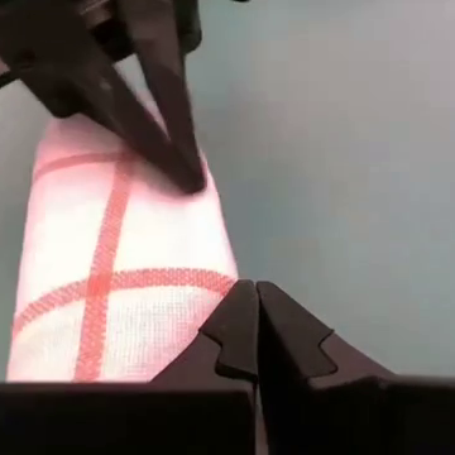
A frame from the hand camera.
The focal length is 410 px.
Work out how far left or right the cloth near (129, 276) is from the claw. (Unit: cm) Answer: Maybe 3.5 cm to the left.
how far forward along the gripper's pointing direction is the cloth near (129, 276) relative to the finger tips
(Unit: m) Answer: Close to 0.013 m.
